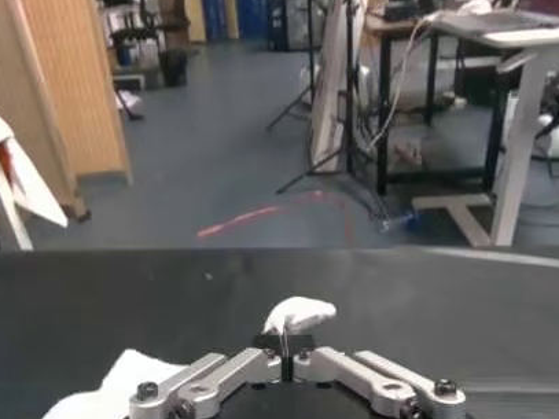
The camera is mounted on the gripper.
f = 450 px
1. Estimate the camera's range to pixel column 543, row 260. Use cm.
35.5 cm from the camera.
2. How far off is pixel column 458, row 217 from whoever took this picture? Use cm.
191.1 cm from the camera.
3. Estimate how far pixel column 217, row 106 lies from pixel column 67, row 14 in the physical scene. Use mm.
roughly 1923 mm
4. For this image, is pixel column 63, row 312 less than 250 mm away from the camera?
No
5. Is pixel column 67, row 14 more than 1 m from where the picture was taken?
Yes
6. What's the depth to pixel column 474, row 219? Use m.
Around 1.887 m.
